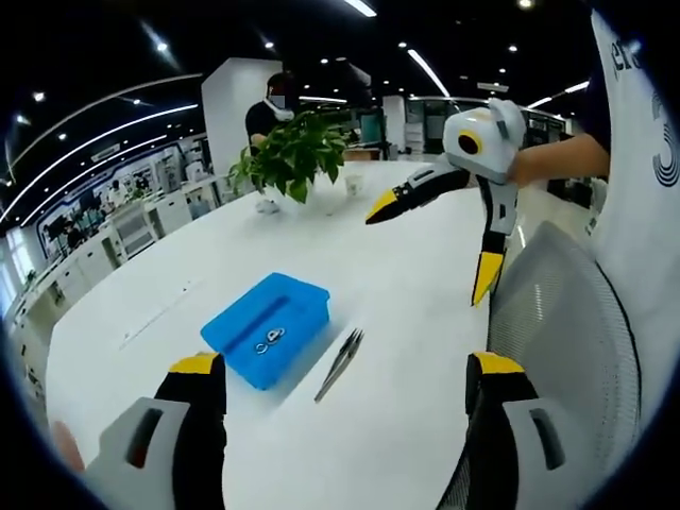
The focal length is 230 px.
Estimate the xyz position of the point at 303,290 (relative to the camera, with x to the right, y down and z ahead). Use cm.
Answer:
(-6.2, 5.6, 34.3)

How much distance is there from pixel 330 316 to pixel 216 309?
0.228 metres

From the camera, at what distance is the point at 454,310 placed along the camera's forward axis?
0.315 meters

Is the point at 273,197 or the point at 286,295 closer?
the point at 286,295

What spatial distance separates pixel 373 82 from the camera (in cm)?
157.6

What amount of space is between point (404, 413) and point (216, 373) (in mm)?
209

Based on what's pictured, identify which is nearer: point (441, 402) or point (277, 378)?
point (441, 402)

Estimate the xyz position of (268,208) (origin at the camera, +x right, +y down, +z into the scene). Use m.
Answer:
(-0.287, -0.176, 0.813)

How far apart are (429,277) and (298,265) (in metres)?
0.276

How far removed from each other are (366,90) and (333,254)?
1.793 m

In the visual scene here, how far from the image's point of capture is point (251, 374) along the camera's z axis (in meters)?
0.206

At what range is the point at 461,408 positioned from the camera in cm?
18.1

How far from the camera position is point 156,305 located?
38.6 cm

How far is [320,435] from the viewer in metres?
0.182

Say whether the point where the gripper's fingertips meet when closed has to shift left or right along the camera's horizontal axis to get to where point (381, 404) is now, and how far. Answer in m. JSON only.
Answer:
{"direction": "right", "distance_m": 0.041}

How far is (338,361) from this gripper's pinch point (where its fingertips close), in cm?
17.5

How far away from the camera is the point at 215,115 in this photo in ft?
8.423

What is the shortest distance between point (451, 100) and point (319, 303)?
6411 mm

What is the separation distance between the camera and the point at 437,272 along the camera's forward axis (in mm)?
403

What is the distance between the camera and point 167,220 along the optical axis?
1831 mm

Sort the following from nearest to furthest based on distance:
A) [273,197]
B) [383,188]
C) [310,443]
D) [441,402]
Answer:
1. [310,443]
2. [441,402]
3. [273,197]
4. [383,188]

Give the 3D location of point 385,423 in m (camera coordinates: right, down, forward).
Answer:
(0.045, 0.182, 0.187)

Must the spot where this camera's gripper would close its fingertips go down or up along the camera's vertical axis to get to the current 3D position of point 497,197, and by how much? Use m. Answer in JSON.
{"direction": "up", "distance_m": 0.117}

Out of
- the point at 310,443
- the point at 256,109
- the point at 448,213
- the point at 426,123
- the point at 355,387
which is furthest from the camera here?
the point at 426,123

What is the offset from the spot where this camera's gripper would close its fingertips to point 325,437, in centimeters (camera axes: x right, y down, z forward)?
(-2.2, 13.6, 6.3)

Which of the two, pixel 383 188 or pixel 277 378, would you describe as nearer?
pixel 277 378

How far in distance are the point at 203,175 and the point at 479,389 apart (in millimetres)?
3725
